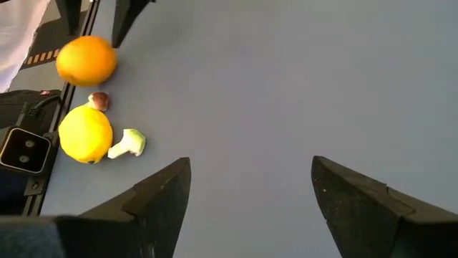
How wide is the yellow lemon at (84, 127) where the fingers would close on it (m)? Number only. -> 0.055
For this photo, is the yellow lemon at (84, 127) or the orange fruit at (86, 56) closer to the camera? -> yellow lemon
